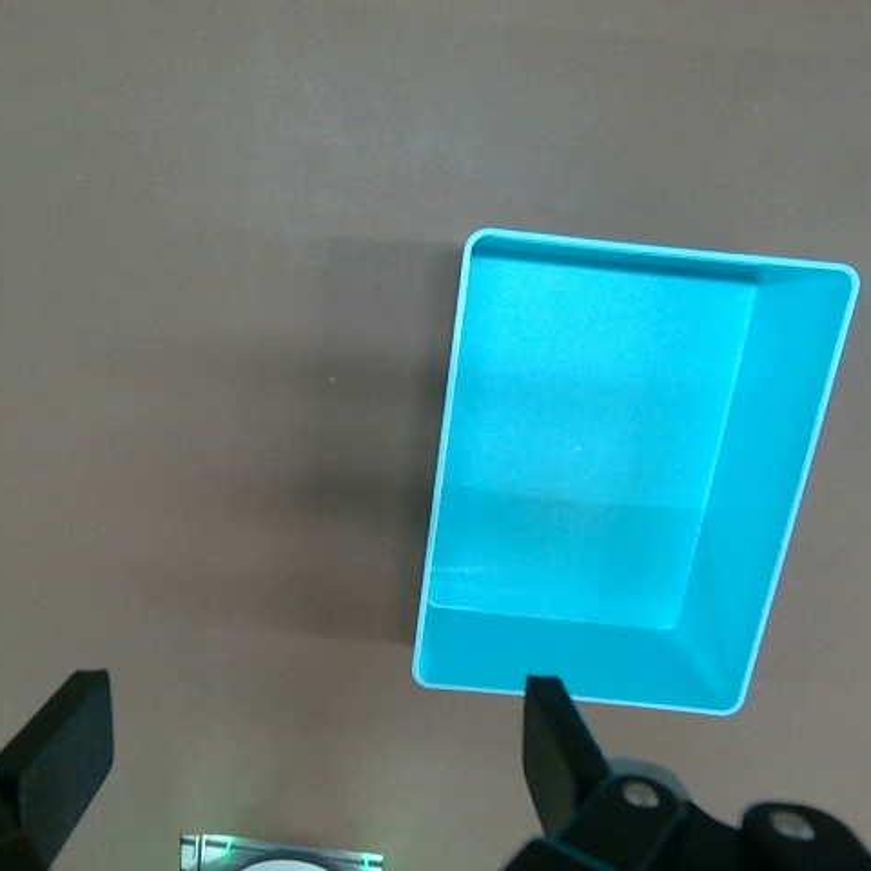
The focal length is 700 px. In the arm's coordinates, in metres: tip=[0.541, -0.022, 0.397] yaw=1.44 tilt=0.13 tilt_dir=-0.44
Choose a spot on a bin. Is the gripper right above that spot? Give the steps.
Bin: at (793, 492)
Going straight down, the gripper lands at: (372, 392)
Gap right in the image ≈ 0.280 m
Gap up in the image ≈ -0.050 m
Image right, in the arm's axes = (cos(yaw), sin(yaw)) = (cos(1.44), sin(1.44)) = (0.130, 0.991)
Image up, in the arm's axes = (-sin(yaw), cos(yaw)) = (-0.991, 0.130)
Move = gap right × image right + gap up × image up = 0.280 × (0.130, 0.991) + (-0.050) × (-0.991, 0.130) = (0.086, 0.271) m
Target = tip + move = (0.541, -0.022) + (0.086, 0.271) = (0.627, 0.249) m
Length of the move = √(0.086² + 0.271²) = 0.284 m
Lined up (within 0.02 m)? 0.284 ≥ 0.02, so no
